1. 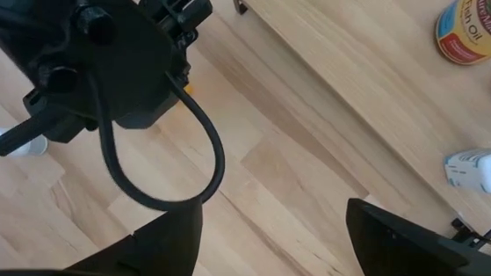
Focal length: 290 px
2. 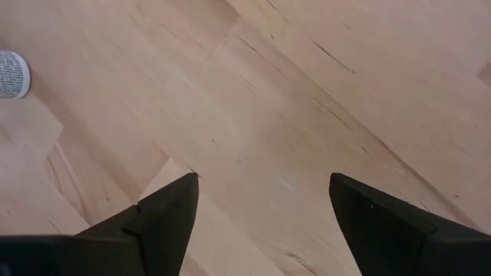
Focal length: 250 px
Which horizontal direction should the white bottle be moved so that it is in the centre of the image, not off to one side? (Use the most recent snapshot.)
Right.

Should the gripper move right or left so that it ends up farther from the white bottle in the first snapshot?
Left.

